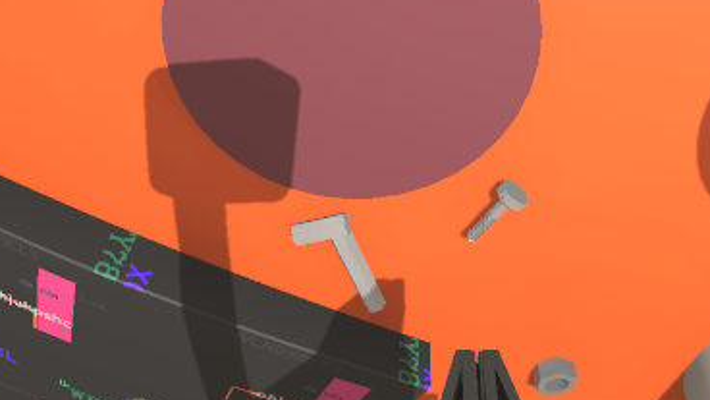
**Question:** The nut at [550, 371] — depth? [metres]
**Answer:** The camera is 0.216 metres from the nut at [550, 371].

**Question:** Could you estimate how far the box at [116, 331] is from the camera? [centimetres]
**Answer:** Looks like 19.3 centimetres.

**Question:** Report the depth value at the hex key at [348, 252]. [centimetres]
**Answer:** 18.0 centimetres from the camera.

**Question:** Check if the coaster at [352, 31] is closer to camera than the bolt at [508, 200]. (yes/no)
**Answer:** Yes

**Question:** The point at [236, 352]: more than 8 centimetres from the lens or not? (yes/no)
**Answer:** Yes

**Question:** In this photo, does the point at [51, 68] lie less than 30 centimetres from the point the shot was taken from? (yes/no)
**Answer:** Yes

